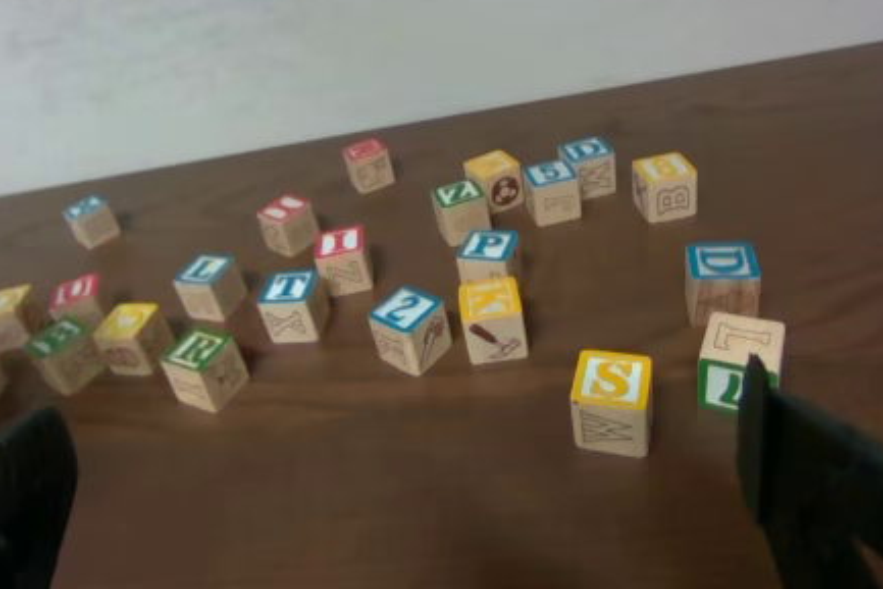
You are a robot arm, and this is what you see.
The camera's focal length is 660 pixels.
Operator: Which side of the red-faced cube seen at x=343, y=261, left or right in the camera view, faces away from the block seen at x=614, y=376?
Robot: left
Operator: If the only one of the red-faced cube seen at x=343, y=261 and the block seen at x=614, y=376 left unmoved is the one nearest the lens, is the block seen at x=614, y=376 left unmoved?
Robot: yes
Operator: Coming at the red-faced cube seen at x=343, y=261 from the side opposite the block seen at x=614, y=376: is that the right or left in the camera image?
Robot: left
